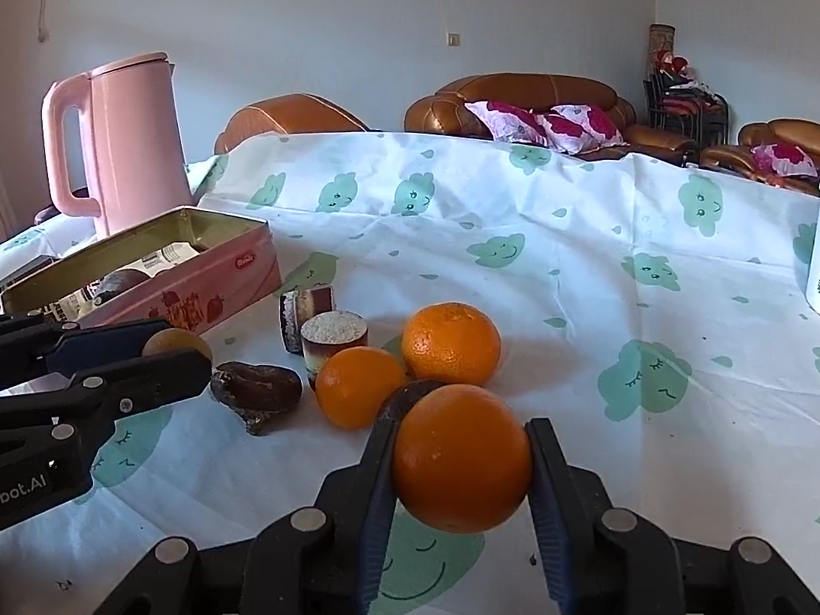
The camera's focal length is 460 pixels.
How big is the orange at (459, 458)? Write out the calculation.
Physical size ≈ 3.2 cm
Edge pixels: (393, 458), (530, 458)
Size in the image = 530 - 393 = 137 px
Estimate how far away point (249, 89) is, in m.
2.11
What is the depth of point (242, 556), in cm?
7.1
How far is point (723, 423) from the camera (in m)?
0.19
